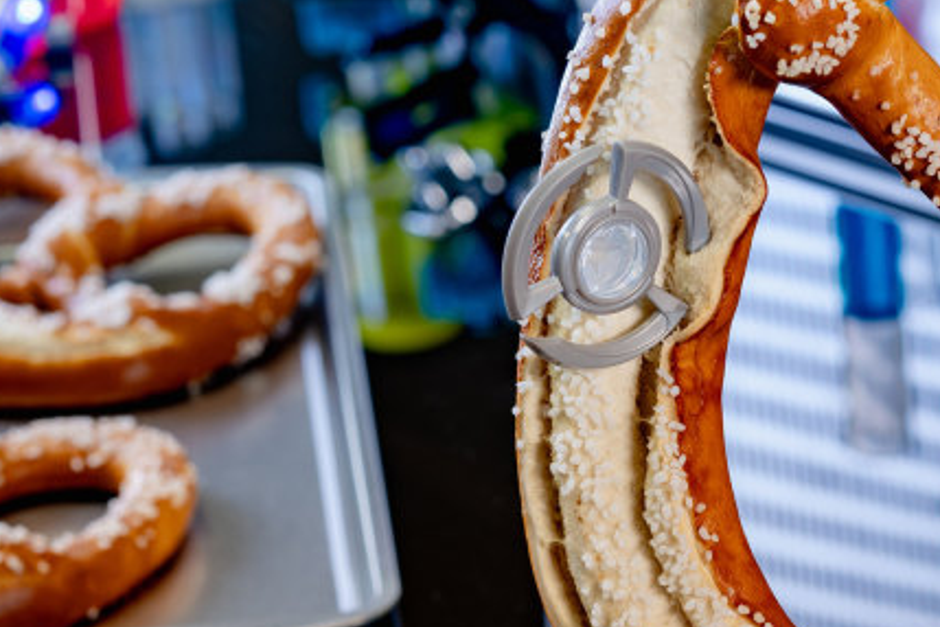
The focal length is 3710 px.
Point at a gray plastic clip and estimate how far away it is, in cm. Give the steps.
Position in the image: (603, 251)
Edge pixels: (553, 360), (654, 145)
Apparent size = √((654 - 553)² + (360 - 145)²) = 238 px
Physical size ≈ 5.3 cm
Distance from the camera = focal length × physical size / apparent size = 3710 × 5.3 / 238 = 82.6 cm
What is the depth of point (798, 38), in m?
0.827
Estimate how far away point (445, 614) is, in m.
1.170
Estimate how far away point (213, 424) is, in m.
1.265
